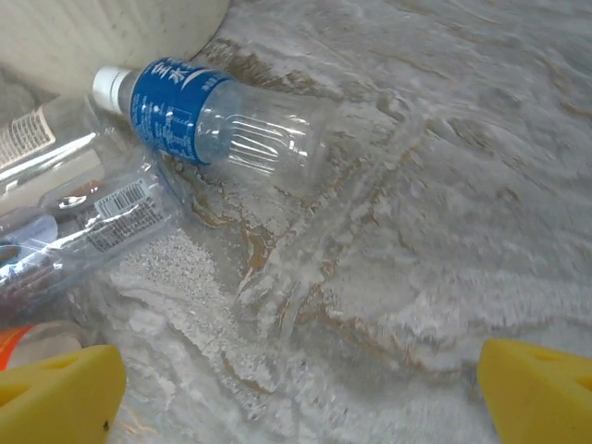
is the blue label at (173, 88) on the left or right of the robot's hand in this shot? -> left
If the blue-labelled bottle is moved to line up with the still gripper, must that move be to the right? -> yep
Up or down: which image direction moves the gripper away from the blue-labelled bottle? -> down
